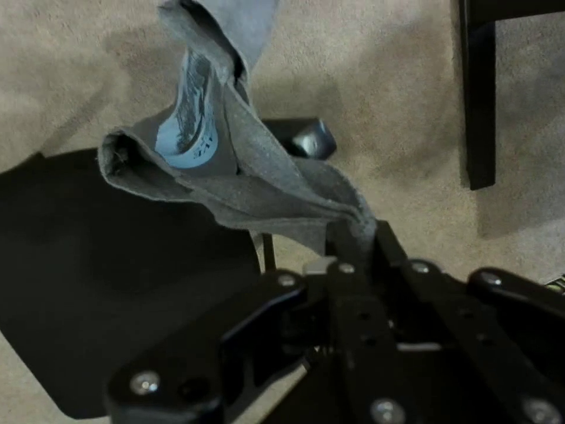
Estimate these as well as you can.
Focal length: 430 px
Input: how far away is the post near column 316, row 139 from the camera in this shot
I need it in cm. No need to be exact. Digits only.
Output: 27
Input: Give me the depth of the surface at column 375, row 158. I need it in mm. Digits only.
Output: 1249
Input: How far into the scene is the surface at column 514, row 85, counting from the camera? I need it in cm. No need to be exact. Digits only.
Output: 125
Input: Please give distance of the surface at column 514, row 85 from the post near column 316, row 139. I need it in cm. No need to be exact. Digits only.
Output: 122
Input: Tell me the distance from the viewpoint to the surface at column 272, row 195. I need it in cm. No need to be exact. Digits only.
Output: 18
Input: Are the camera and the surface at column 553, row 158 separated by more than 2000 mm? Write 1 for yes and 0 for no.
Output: 0
